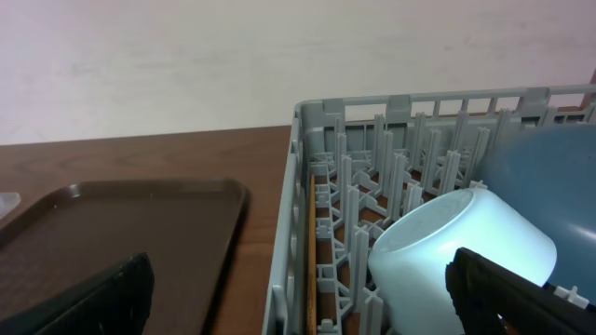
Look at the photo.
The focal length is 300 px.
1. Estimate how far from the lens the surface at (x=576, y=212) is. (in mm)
211
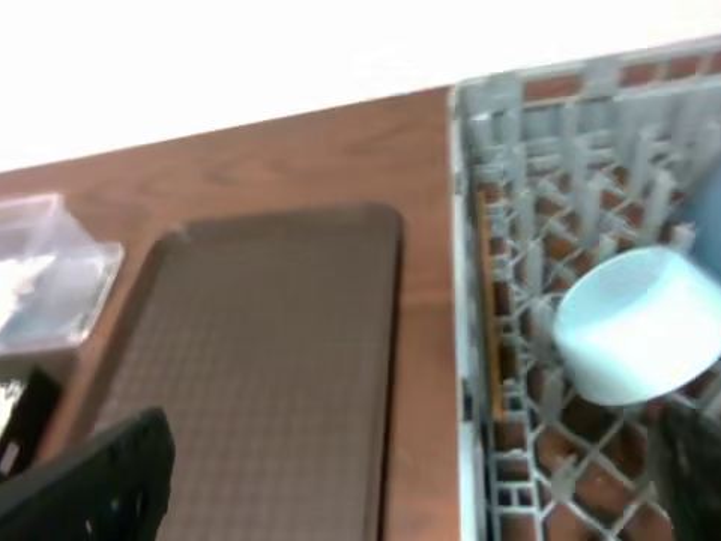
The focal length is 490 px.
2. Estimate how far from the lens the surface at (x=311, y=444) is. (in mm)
409
